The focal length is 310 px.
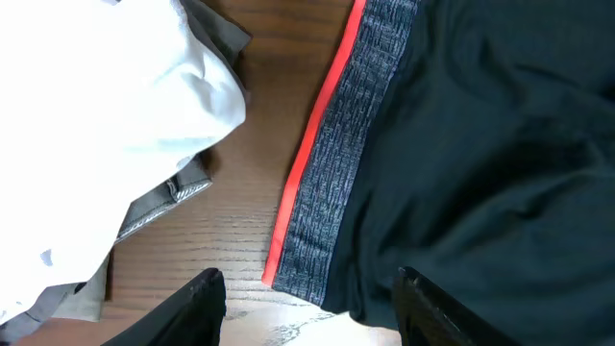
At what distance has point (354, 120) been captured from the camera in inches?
9.21

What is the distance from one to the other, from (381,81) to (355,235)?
0.119 metres

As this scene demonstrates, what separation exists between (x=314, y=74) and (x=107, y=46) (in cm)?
13.3

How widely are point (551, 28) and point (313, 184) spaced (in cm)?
22.4

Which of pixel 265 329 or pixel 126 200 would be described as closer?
pixel 126 200

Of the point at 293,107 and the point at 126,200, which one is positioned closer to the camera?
the point at 126,200

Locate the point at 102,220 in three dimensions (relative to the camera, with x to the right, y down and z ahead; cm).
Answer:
(-10.0, 2.3, 15.0)

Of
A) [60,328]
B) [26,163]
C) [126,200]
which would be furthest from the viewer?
[60,328]

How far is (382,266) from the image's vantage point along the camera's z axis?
0.785 ft

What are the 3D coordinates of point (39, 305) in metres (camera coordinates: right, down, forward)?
(-0.158, 0.077, 0.181)

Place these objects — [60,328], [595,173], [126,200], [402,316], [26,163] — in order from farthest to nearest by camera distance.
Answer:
[595,173] > [60,328] > [126,200] > [26,163] > [402,316]

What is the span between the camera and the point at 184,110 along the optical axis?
0.162 meters

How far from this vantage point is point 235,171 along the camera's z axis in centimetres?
23.1

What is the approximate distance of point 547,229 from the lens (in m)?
0.246

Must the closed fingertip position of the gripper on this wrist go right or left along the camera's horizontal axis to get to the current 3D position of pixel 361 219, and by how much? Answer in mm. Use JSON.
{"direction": "right", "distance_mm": 41}

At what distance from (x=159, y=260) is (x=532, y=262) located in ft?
0.948

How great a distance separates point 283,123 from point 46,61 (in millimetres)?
137

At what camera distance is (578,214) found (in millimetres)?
248

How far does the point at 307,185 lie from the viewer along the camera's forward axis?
0.233 metres

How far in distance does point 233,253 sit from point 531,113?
25.7 cm

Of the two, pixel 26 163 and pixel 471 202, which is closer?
pixel 26 163

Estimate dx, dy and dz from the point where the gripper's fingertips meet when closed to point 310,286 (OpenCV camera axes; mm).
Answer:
(2, 53, 142)

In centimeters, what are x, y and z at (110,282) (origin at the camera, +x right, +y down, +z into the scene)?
(-14.6, 8.0, 22.7)

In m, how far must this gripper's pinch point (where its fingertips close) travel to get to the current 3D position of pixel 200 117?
0.111

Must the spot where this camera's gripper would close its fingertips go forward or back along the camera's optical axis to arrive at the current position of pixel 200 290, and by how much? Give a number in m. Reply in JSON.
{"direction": "back", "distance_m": 0.020}

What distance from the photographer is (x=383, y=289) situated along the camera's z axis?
240 mm

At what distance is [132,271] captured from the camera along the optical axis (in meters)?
0.228
